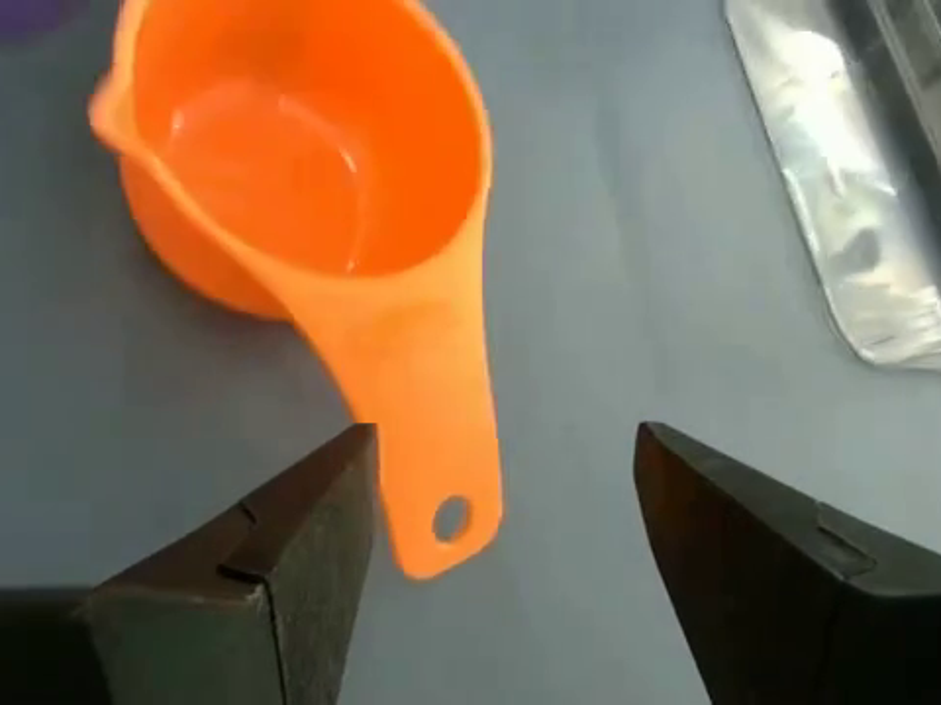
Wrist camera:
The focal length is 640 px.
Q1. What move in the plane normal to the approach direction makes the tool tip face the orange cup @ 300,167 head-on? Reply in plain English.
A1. The in-plane displacement between the gripper axis and the orange cup @ 300,167 amounts to 60 mm left and 42 mm up.

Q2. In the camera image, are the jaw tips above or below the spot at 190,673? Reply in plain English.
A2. In the camera image, the jaw tips are above the spot at 190,673.

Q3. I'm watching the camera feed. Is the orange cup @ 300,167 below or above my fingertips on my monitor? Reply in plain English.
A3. In the shot, the orange cup @ 300,167 is above the fingertips.

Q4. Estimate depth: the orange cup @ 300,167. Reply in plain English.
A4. From the viewpoint of this photo, the orange cup @ 300,167 is 187 mm away.

